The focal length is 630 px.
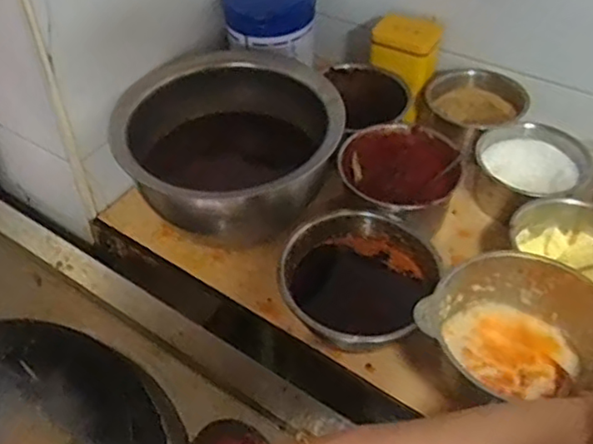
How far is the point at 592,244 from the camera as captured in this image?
807 millimetres

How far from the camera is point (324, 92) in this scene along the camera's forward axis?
823mm

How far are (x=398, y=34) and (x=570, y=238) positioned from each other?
366 millimetres

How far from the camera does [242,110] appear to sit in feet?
3.031

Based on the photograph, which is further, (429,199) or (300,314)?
(429,199)

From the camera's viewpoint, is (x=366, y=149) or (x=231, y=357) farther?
(x=366, y=149)

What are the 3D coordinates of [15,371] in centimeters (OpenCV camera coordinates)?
(-32.9, 17.5, 70.7)

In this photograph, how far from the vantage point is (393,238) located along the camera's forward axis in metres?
0.794

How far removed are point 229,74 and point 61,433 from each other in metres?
0.508

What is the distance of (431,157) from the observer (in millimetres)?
874

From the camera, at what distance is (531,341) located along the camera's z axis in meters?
0.740

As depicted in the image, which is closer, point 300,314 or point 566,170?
point 300,314

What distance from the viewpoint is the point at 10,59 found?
72.9 centimetres

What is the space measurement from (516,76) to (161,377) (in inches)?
25.58

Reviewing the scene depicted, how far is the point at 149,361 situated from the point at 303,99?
1.344 feet

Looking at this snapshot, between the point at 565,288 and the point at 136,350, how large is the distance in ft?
1.705

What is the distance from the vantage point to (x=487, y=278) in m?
0.741

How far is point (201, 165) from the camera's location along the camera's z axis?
3.339 ft

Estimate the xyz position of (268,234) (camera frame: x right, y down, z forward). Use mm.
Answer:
(-40, 15, 809)

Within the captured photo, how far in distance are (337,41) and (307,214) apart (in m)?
0.409

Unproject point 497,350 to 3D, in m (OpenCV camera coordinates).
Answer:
(0.211, 0.138, 0.719)

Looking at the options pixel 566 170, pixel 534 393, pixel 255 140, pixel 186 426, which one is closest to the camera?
pixel 534 393

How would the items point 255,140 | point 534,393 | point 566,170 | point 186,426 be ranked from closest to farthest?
point 534,393, point 186,426, point 566,170, point 255,140
